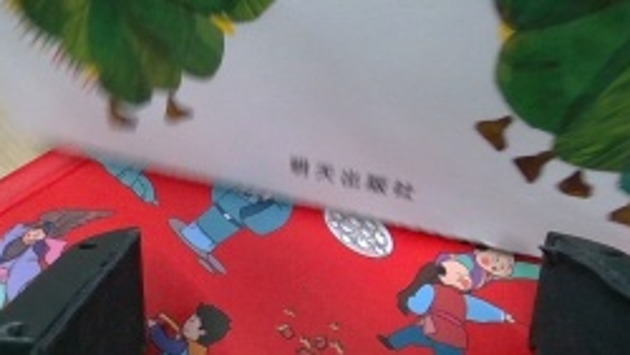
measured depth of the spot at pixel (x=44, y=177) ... 12.3 centimeters
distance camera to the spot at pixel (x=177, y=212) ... 11.9 centimeters
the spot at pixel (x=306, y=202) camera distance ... 11.9 centimeters
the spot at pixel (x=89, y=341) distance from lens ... 6.4 centimeters
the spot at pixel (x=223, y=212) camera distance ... 11.9 centimeters
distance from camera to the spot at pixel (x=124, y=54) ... 10.7 centimeters
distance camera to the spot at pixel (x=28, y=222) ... 11.5 centimeters
